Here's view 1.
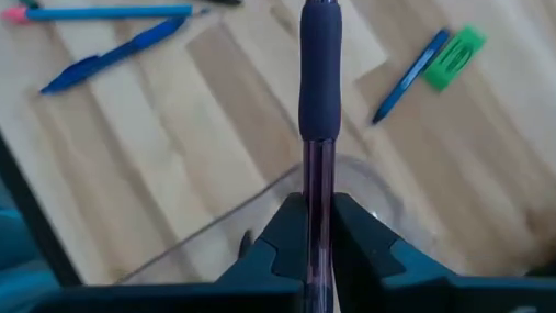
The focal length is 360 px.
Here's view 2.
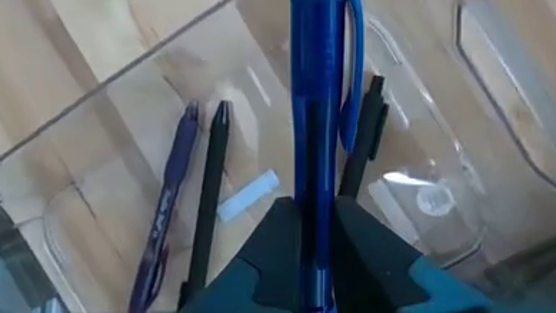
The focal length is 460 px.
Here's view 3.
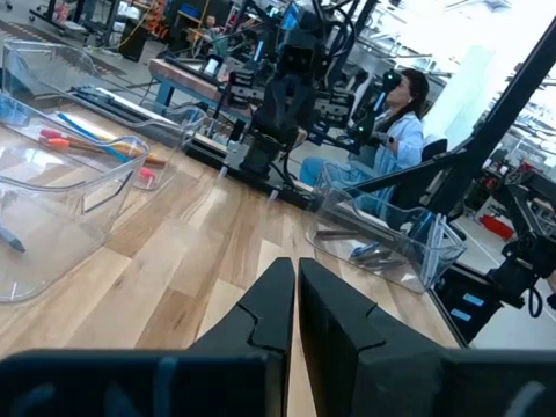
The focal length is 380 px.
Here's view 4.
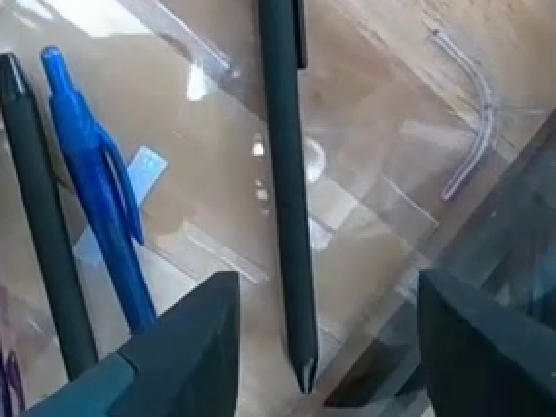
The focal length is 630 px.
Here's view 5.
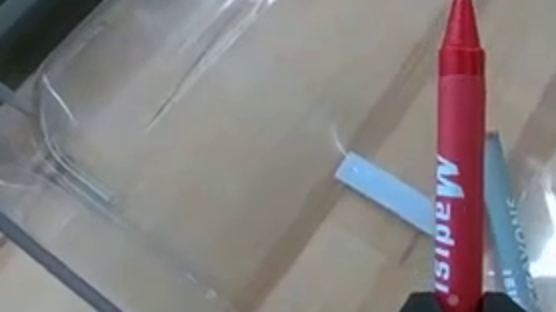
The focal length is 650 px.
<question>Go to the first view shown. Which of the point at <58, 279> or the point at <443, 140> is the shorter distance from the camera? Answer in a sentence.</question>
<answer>That would be the point at <443, 140>.</answer>
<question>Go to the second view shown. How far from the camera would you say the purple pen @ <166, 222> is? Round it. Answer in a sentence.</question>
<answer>The camera is 26cm from the purple pen @ <166, 222>.</answer>
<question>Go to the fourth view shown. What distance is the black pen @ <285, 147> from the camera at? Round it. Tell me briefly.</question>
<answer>19cm or so.</answer>
